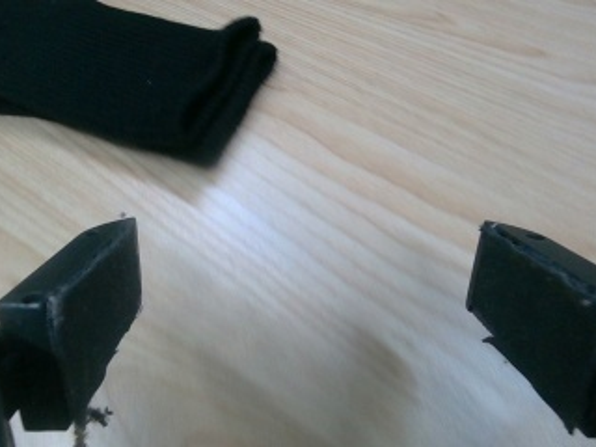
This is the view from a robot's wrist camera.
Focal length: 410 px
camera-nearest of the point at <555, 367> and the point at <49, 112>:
the point at <555, 367>
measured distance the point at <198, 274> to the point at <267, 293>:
0.024 metres
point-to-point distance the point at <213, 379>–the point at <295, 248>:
0.050 metres
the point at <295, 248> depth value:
0.140 metres
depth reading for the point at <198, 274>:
0.132 metres
